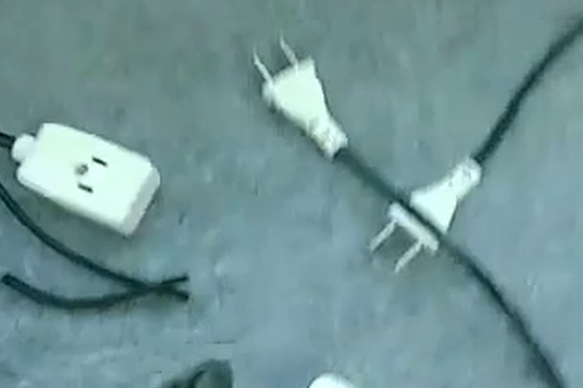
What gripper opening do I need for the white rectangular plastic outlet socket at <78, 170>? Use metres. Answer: 0.030 m
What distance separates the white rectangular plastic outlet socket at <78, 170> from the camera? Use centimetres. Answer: 32.1 cm
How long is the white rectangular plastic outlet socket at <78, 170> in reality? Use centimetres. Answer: 5.8 cm
